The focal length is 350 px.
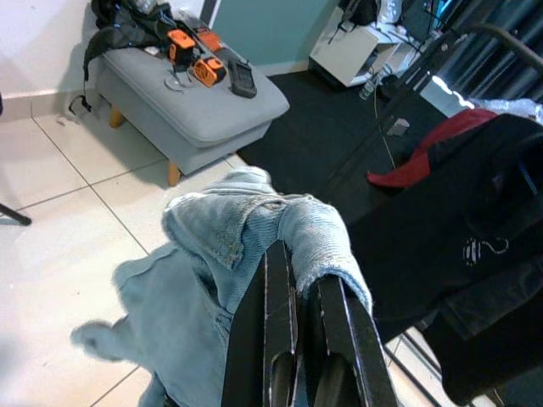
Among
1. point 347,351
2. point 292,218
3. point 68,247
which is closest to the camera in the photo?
point 347,351

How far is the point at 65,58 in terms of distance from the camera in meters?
1.029

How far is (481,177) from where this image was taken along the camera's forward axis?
0.697 m

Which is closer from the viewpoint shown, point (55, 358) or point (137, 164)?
point (55, 358)

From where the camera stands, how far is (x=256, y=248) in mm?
123

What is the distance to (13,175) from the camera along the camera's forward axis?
0.950m

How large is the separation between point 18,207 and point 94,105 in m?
0.412

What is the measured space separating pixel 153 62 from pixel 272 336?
1.079m

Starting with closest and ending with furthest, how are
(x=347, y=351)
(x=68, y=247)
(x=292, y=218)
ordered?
(x=347, y=351), (x=292, y=218), (x=68, y=247)

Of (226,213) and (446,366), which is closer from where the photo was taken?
(226,213)

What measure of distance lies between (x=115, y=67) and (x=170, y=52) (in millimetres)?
160

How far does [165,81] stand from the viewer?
0.967 m

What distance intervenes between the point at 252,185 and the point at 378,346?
10.0cm

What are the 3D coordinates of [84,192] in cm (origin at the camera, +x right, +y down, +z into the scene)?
(-55.9, -3.2, 101.7)

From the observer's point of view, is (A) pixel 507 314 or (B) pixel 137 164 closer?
(A) pixel 507 314

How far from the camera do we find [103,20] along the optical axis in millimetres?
962

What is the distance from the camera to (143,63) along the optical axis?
3.196 ft

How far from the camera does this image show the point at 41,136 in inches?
41.73

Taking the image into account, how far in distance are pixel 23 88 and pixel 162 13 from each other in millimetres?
464

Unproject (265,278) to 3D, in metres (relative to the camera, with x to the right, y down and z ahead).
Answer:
(-0.002, 0.018, 0.081)

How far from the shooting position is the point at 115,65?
96.0 cm

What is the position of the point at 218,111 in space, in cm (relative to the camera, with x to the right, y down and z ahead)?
(-16.0, -26.5, 100.3)

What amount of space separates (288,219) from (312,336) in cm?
4.6
